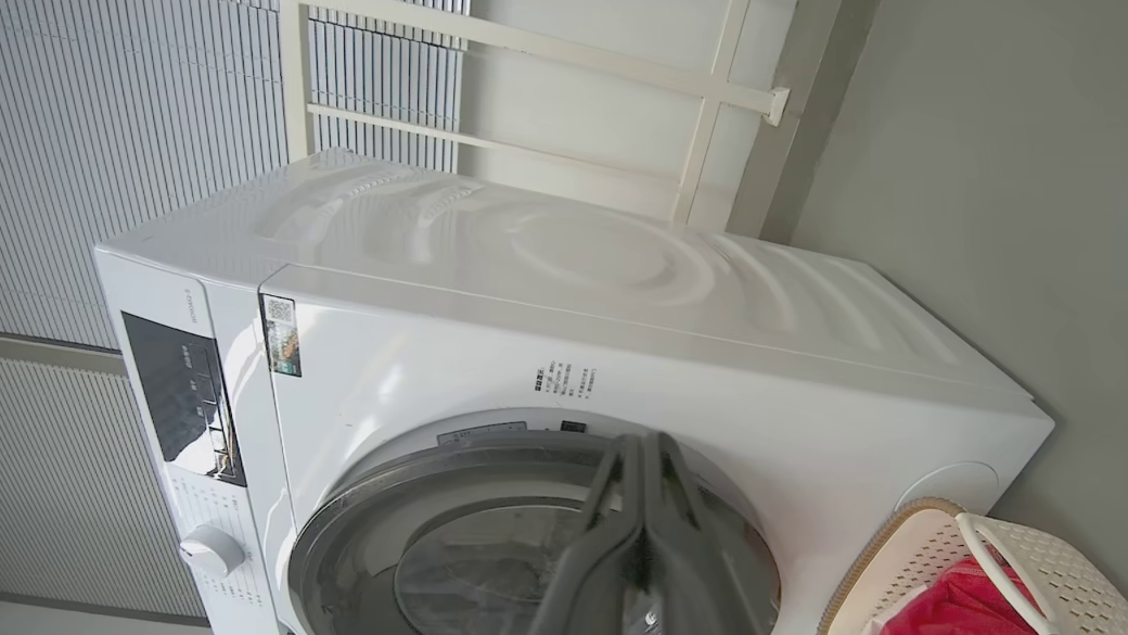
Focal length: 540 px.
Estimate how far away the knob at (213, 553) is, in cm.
51.2
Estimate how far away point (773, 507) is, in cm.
49.7
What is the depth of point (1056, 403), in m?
0.466
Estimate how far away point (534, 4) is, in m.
0.972
